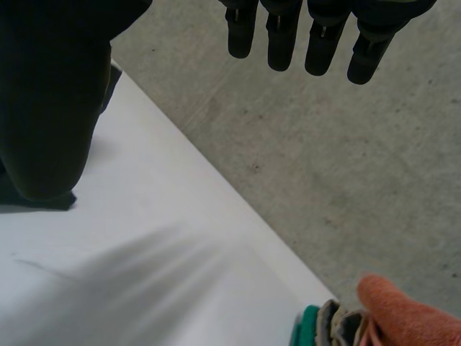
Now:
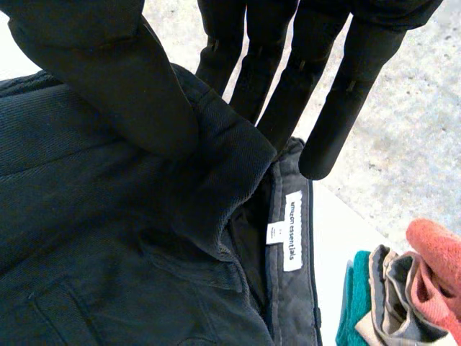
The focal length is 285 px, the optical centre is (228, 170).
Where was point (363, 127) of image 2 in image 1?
[322, 182]
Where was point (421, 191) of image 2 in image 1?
[373, 252]
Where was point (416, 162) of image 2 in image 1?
[369, 222]
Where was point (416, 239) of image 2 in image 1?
[366, 294]
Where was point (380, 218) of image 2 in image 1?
[333, 277]
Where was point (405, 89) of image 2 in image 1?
[361, 151]
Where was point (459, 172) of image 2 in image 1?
[408, 236]
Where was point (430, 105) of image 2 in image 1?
[383, 169]
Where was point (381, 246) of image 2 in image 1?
[331, 302]
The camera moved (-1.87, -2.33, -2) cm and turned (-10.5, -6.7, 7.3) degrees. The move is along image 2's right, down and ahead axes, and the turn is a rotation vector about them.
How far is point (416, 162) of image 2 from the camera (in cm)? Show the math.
Match in image 1: (369, 222)
Lens distortion: small
With the camera's turn undone = (369, 222) rotated by (10.5, 6.7, -7.3) degrees = (414, 150)
Shift in y = 150 - 162 = -12 px
Pixels from centre = 150 - 170 = -20 px
Depth = (focal length * move down - pixels from centre * move ahead) / shift = (285 * (-2.33) - (-20) * (-2)) / (-12) = (-664.05 - 40) / (-12) = -704.05 / (-12) = 58.7 cm
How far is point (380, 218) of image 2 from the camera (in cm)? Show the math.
Match in image 1: (333, 277)
Lens distortion: small
With the camera's turn undone = (333, 277) rotated by (10.5, 6.7, -7.3) degrees = (376, 209)
Shift in y = 209 - 218 = -9 px, too small to triangulate
Depth ≈ 64.6 cm
